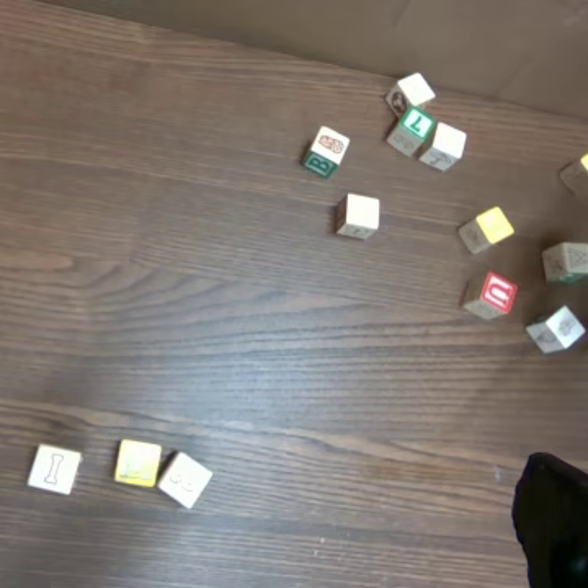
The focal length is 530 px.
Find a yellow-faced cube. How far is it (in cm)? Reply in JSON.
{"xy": [138, 454], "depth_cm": 39.0}
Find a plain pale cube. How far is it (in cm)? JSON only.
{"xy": [188, 476], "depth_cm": 39.2}
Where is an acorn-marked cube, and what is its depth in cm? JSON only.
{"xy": [325, 154], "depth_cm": 48.6}
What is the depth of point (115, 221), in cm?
46.5
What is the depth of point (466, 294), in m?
0.51
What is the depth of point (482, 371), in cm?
49.0
